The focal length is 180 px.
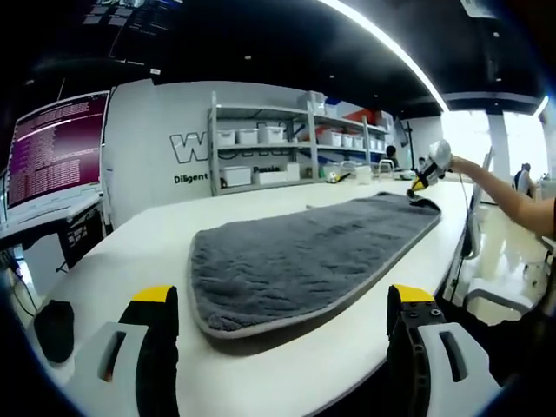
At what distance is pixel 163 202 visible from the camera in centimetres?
232.1

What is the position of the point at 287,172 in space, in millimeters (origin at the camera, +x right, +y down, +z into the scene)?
(100, -542, 2846)

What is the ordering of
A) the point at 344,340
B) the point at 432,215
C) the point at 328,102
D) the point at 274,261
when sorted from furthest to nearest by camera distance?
the point at 328,102 → the point at 432,215 → the point at 274,261 → the point at 344,340

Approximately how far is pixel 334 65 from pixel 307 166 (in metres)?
1.965

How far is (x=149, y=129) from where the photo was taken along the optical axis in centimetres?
202.8

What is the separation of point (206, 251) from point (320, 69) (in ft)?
11.293

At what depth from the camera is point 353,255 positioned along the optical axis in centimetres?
23.3

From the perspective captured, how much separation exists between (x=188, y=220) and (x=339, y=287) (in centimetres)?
50.5

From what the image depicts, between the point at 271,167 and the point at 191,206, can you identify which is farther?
the point at 271,167

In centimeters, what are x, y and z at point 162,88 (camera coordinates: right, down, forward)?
(-187.2, -187.8, 200.1)

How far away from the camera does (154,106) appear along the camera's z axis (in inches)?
78.30

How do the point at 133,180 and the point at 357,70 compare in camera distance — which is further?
the point at 357,70

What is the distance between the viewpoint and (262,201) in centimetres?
75.0

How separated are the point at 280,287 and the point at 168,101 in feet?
10.246

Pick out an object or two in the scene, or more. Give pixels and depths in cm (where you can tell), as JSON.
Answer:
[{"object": "dark grey towel", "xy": [304, 256], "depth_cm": 24.6}, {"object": "monitor", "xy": [56, 148]}, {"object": "white table", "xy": [130, 261], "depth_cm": 24.2}]

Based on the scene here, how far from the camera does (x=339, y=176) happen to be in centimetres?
139.2

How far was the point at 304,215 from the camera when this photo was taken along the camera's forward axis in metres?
0.468

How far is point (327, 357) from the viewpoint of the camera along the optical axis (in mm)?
94
